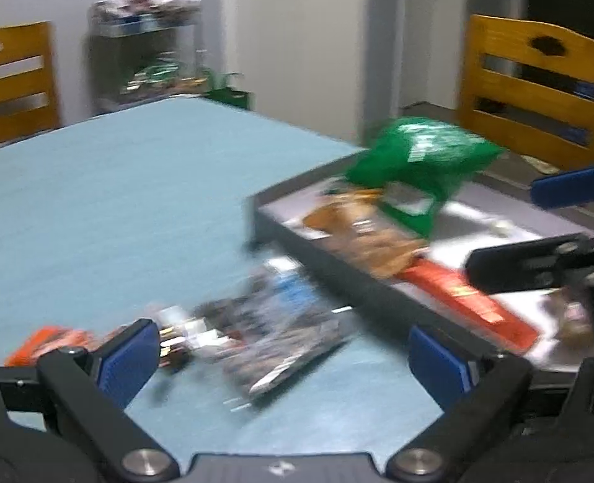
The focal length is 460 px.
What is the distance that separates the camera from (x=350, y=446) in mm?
216

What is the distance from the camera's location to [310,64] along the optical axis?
2300mm

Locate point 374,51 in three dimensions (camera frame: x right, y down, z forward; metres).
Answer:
(0.441, -1.049, 2.379)

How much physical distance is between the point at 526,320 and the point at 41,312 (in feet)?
1.11

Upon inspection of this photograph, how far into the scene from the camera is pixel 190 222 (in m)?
0.40

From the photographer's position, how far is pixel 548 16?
314.3cm

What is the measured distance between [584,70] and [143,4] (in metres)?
1.22

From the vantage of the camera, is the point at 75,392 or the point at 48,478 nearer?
the point at 48,478

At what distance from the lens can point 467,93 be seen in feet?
3.52

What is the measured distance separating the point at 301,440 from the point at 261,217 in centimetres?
17.7

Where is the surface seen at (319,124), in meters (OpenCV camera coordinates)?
(0.133, -0.669, 2.588)

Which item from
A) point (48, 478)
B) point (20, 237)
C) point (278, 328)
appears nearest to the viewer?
point (48, 478)

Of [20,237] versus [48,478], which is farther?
[20,237]

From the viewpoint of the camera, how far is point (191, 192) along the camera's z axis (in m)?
0.45

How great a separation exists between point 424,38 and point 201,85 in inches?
88.11

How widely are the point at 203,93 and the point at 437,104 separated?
2.27 m

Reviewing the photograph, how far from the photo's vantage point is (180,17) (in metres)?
1.29

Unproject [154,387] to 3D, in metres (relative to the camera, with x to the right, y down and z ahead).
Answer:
(-0.080, 0.084, 0.244)

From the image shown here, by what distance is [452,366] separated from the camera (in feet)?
0.38

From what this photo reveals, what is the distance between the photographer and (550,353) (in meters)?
0.26

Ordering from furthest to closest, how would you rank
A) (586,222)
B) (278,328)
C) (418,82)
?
(418,82), (586,222), (278,328)

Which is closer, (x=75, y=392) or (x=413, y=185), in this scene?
(x=75, y=392)

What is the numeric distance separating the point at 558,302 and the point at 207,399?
0.24 metres
